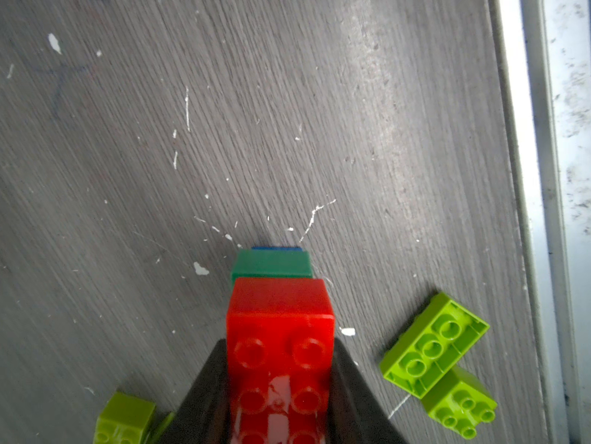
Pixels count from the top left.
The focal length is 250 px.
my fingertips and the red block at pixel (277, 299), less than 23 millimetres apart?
Nope
